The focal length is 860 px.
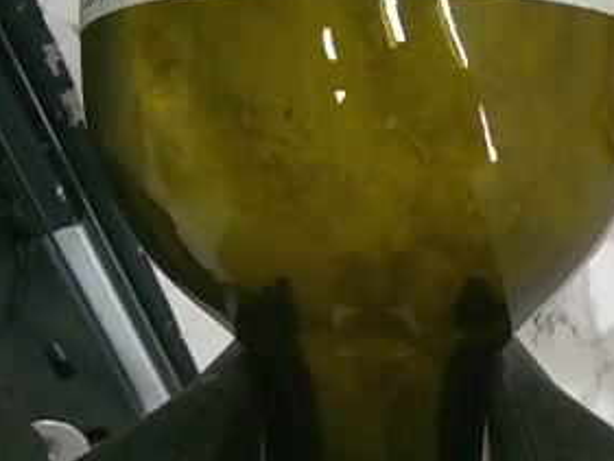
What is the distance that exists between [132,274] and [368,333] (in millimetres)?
218

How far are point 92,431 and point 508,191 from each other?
272mm

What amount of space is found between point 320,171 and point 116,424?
0.262 m

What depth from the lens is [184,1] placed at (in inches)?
3.41

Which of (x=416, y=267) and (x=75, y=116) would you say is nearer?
(x=416, y=267)

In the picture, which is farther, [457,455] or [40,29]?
[40,29]

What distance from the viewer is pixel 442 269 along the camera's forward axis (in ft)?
0.304

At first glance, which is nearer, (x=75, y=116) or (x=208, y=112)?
(x=208, y=112)

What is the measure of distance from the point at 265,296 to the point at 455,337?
2.3 centimetres

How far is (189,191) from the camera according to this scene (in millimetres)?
96

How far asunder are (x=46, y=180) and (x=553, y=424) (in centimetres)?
23.0

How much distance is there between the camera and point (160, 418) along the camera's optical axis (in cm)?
10.2

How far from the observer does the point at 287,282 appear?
0.318 ft

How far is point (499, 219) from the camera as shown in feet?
0.295

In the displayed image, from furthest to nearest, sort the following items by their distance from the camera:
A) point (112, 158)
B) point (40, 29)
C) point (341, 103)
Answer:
1. point (40, 29)
2. point (112, 158)
3. point (341, 103)

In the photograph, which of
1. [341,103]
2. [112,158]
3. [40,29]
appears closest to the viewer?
[341,103]

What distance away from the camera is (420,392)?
0.105 meters

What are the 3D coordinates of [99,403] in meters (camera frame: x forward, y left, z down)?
(0.325, 0.075, 0.063)

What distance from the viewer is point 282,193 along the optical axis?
90 millimetres

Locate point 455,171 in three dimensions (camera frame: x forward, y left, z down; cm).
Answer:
(8.6, -1.5, -0.6)

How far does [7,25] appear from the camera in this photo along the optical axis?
0.267m

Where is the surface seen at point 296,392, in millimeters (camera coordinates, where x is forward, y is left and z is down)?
(107, 1, 20)

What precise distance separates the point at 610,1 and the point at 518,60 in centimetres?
1.4
